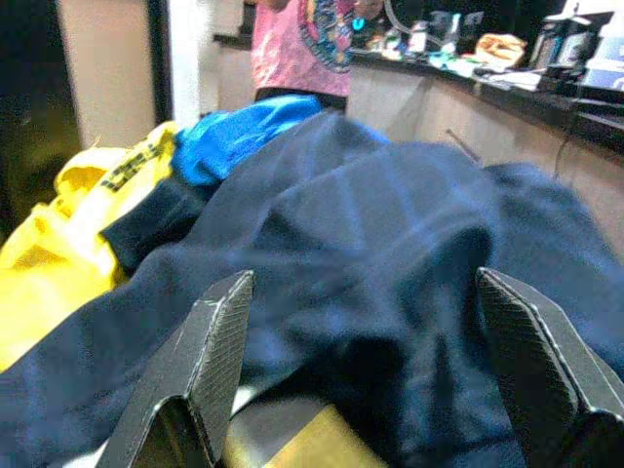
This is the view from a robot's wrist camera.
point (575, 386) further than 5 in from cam no
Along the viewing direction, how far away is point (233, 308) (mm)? Point (233, 308) sits about 90 mm away.
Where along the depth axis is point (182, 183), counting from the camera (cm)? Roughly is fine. 34 cm from the camera.
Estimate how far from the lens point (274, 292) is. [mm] Approximately 136 mm.
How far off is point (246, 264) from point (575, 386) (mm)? They're about 106 mm apart.
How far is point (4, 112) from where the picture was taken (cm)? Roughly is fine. Point (4, 112) sits about 27 cm away.
